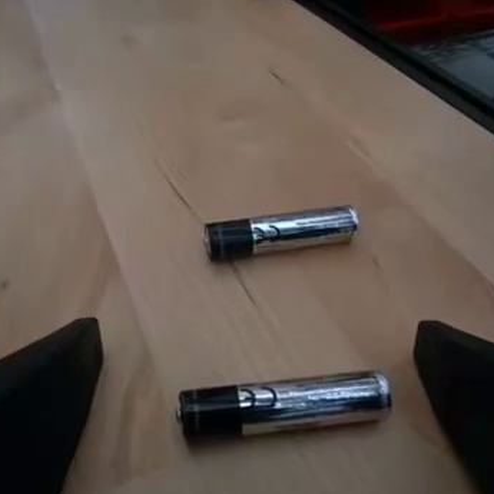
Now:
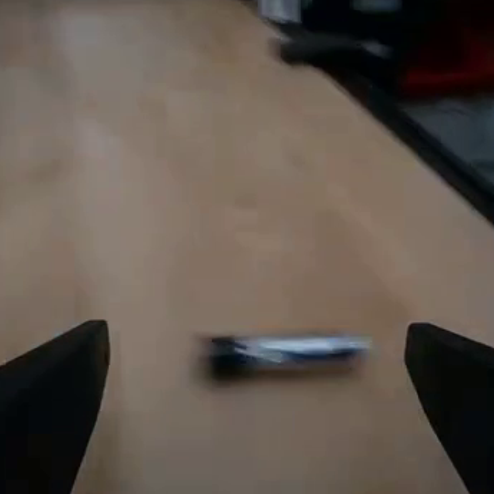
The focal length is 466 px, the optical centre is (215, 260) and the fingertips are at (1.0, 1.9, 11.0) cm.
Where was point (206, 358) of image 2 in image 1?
[207, 242]
